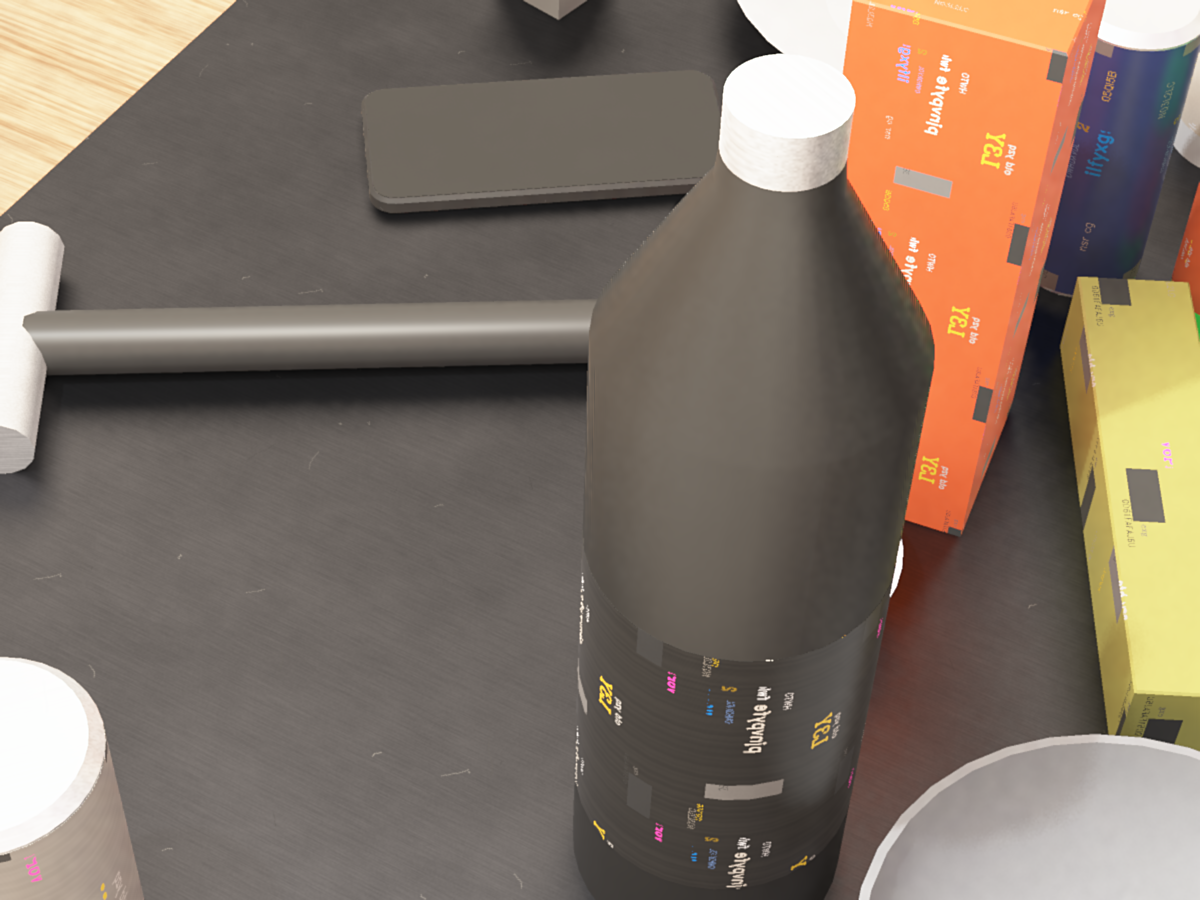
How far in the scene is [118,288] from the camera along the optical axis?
0.92 meters

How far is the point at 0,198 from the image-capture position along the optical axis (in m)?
2.30

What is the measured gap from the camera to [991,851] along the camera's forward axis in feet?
2.37

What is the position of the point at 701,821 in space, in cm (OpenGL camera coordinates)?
(3.0, -10.9, -66.3)

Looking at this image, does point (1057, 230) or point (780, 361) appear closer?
point (780, 361)

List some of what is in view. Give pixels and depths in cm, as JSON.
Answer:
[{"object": "phone", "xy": [539, 140], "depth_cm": 97.1}, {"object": "box", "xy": [1140, 496], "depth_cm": 80.1}]

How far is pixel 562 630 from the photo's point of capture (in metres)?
0.80

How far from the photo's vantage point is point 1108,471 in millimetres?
809

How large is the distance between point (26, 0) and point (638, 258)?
2112 millimetres

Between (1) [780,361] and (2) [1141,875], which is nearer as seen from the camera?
(1) [780,361]

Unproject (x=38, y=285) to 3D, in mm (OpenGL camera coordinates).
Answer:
(-218, 64, -881)

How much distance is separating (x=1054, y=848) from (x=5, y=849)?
33.0cm

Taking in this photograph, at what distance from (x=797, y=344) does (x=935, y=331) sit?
0.24m

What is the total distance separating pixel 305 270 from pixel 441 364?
0.08m

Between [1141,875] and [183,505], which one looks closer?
[1141,875]

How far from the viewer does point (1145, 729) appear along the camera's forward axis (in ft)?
2.49

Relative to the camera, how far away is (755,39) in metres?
1.03

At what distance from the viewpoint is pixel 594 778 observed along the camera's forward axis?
68.5 cm
